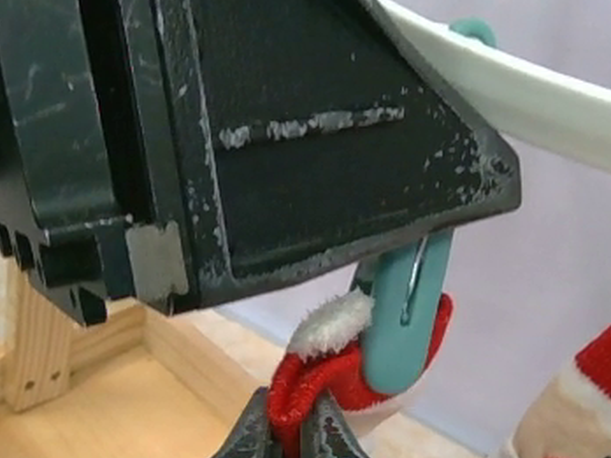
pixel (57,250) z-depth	3.8in
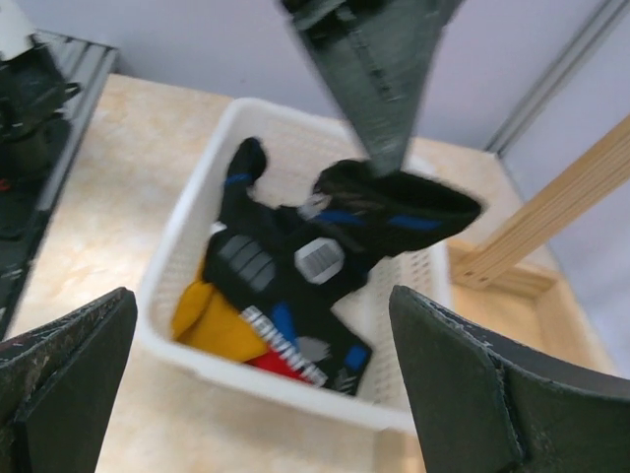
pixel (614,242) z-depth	25.4in
